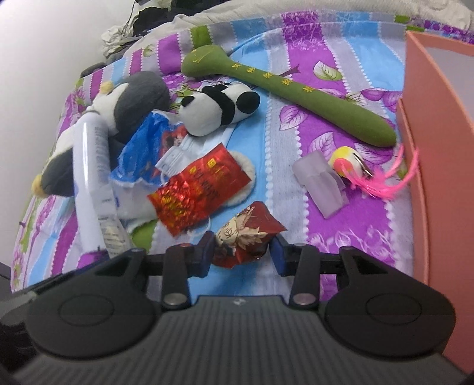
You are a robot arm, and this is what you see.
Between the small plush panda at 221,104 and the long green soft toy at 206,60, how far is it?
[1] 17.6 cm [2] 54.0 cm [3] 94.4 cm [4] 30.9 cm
1
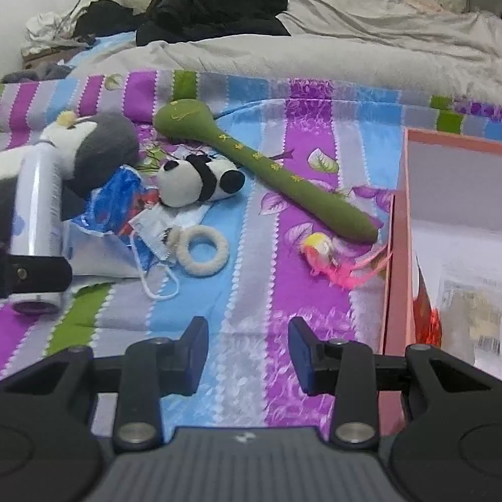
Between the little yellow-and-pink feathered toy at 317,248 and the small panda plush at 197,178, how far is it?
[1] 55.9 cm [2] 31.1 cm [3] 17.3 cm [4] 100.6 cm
3
